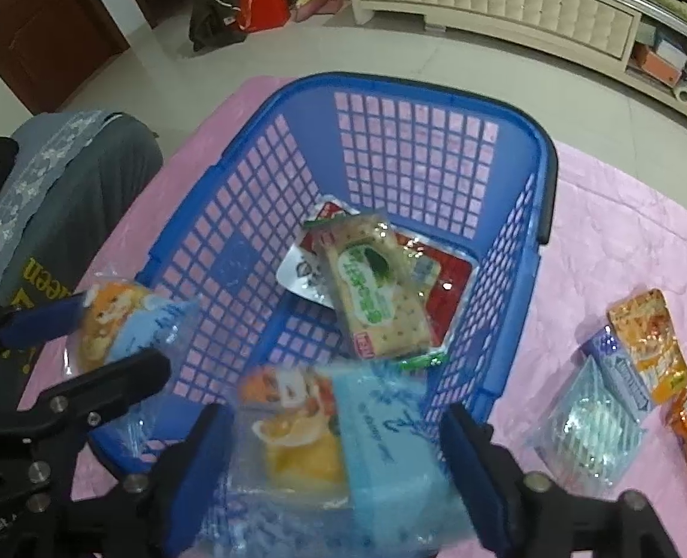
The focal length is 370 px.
How far away from the viewer does point (61, 445) sit?
Answer:
6.8 centimeters.
What distance is point (543, 417) from the camera at?
Answer:
21.7 centimeters.
What depth does the camera see point (568, 248) at?
Answer:
27.3 centimeters.
Estimate depth: point (433, 50).
Answer:
118.1 centimeters.
Compute the depth of point (616, 322) in camera coordinates.
Answer:
23.3 centimeters.
what is distance between point (616, 322) and point (433, 50)
Answer:
132.3 centimeters.
which one closer to camera, point (272, 16) or point (40, 292)?
Answer:
Point (40, 292).
